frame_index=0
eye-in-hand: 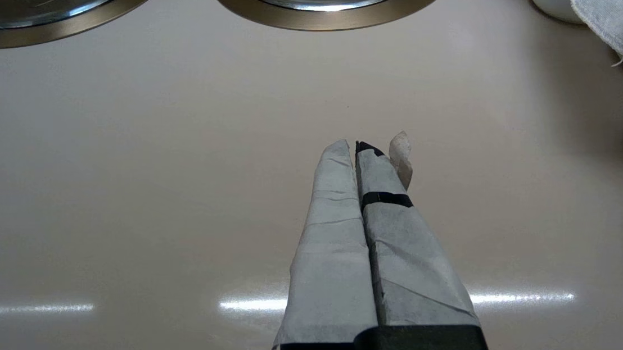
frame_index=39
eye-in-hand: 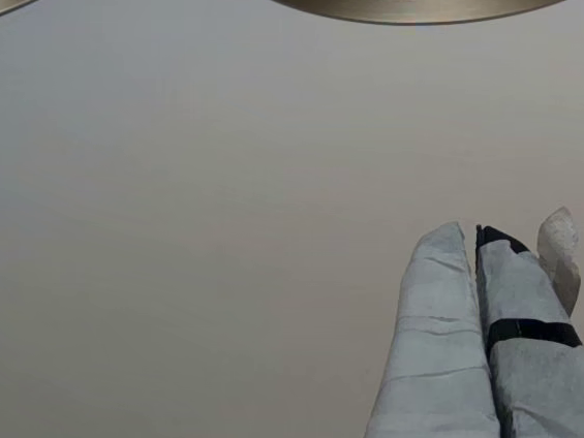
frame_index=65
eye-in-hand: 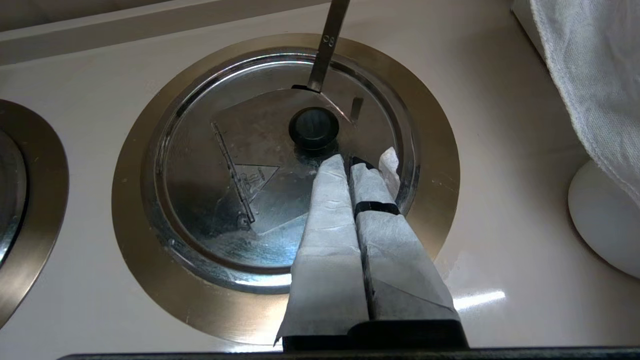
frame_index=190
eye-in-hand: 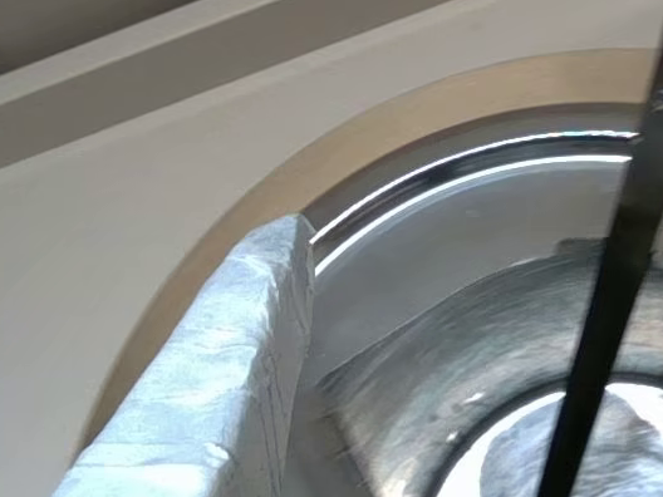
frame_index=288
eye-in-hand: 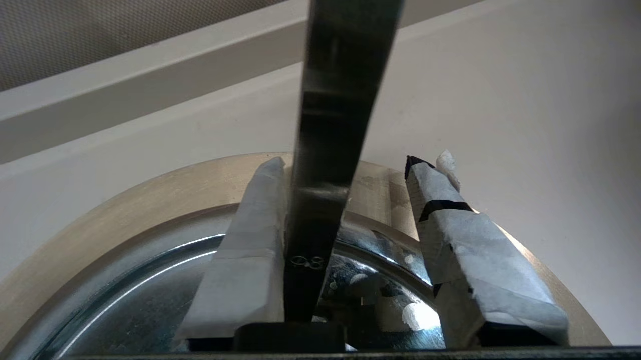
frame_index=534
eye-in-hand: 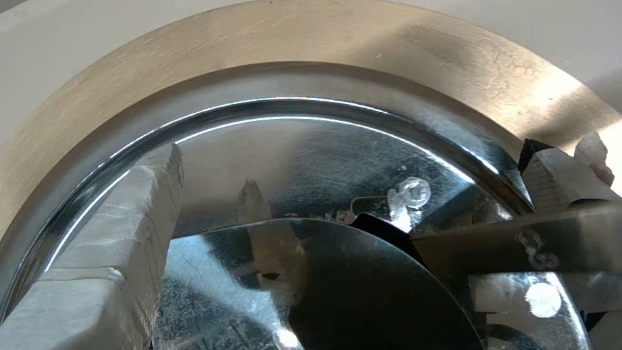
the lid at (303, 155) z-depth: 13.5 centimetres
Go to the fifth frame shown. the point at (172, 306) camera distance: 13.1 centimetres
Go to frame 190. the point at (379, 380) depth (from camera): 24.0 centimetres
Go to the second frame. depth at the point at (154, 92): 38.1 centimetres
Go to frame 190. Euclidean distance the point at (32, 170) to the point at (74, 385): 10.0 centimetres
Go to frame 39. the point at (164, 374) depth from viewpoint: 26.2 centimetres
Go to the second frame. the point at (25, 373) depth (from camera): 27.6 centimetres
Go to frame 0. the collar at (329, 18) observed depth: 38.4 centimetres
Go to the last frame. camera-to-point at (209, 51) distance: 15.5 centimetres
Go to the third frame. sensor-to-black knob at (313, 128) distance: 27.8 centimetres
